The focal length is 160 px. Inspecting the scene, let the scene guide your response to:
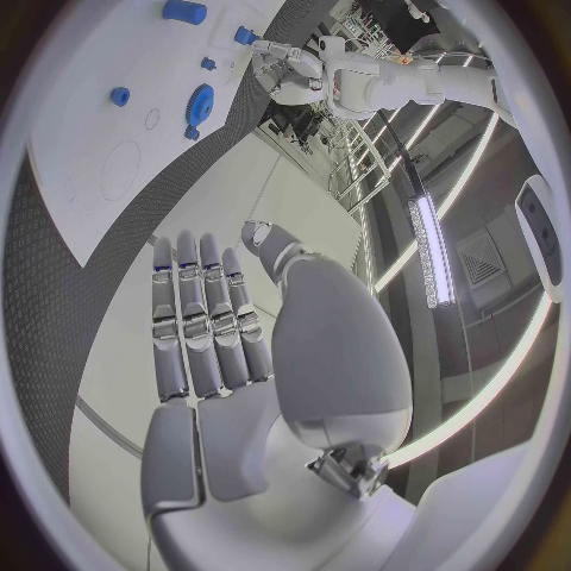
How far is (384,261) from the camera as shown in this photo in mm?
2414

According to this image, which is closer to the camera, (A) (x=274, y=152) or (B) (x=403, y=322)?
(A) (x=274, y=152)

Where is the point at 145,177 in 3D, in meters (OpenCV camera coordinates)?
(-0.202, -0.129, 0.171)

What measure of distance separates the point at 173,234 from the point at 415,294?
105.83 inches

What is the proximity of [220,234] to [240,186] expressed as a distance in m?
0.323

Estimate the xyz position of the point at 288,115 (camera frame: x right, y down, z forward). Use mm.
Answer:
(95, -1476, 1386)

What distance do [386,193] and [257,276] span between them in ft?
9.840

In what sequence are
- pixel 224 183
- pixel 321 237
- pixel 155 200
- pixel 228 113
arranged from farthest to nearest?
pixel 321 237, pixel 224 183, pixel 228 113, pixel 155 200

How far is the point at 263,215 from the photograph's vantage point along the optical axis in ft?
3.571

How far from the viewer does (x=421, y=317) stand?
1575mm

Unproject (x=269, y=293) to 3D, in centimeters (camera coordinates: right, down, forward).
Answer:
(-7.0, 4.7, 107.8)

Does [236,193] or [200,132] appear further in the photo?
[236,193]

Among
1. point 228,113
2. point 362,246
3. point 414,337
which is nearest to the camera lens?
point 228,113

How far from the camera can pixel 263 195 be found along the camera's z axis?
1094mm

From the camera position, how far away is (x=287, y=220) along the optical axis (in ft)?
3.793

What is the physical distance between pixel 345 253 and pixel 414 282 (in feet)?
4.515

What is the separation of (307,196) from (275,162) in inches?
13.48

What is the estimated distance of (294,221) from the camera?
117.7 centimetres

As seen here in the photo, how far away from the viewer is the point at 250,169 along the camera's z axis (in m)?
1.049

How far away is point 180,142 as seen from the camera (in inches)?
8.01

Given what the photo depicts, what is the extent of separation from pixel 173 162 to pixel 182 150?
2.6cm

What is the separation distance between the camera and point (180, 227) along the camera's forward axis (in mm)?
835

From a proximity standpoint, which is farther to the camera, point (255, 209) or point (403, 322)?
point (403, 322)
